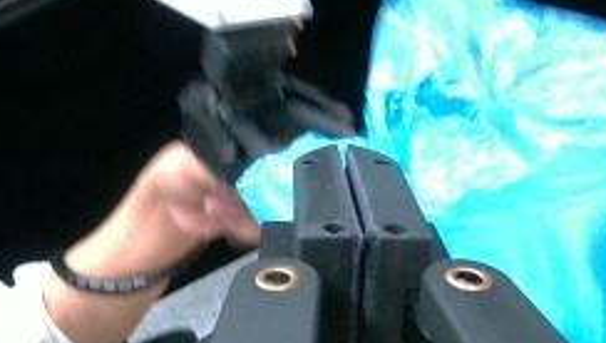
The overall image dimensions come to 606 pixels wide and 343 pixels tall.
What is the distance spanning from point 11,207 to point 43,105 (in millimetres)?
277

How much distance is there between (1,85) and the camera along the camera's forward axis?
1.159 m

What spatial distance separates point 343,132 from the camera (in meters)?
0.293

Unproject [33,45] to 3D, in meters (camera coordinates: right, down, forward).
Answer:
(-0.582, -0.271, 1.141)

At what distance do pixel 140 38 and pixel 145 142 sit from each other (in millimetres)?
253

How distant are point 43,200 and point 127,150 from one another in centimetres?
24.0

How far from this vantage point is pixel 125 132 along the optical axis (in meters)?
1.274

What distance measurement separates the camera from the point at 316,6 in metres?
1.240

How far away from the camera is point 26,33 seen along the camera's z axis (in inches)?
44.46

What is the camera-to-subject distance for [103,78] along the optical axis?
1.206 m

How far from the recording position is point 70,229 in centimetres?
134.3

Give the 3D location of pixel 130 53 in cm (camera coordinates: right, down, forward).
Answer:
(-38.9, -26.5, 119.9)

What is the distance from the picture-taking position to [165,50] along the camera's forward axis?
4.017 ft

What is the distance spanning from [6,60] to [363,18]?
2.654ft

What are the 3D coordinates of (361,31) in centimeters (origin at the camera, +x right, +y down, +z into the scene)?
(13.9, -33.7, 130.1)

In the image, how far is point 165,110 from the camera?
4.210ft

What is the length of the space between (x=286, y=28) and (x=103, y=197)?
1.143 meters

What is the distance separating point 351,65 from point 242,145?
1.078 metres
